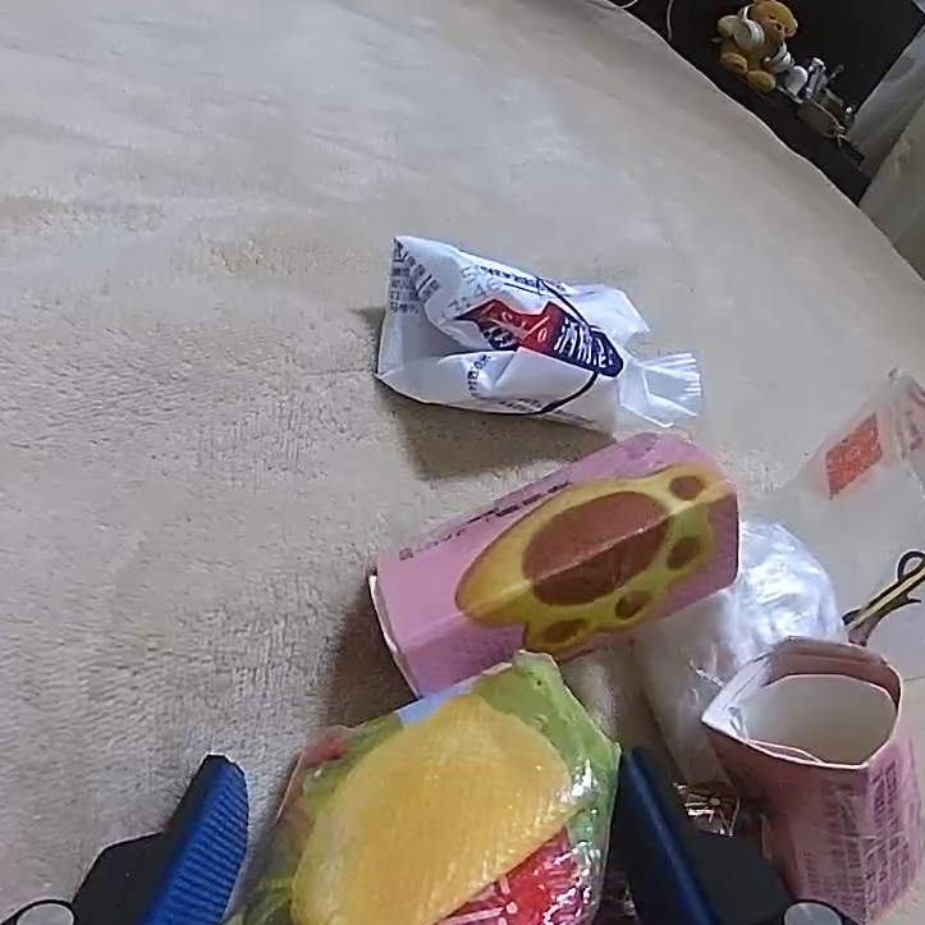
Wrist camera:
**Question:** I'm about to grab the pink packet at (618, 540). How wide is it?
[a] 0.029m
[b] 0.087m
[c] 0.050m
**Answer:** a

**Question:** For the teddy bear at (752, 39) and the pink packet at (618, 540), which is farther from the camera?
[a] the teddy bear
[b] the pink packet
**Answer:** a

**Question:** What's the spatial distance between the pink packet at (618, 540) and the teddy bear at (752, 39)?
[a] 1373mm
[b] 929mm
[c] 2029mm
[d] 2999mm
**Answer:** c

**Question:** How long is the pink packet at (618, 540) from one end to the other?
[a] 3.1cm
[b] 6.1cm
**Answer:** b

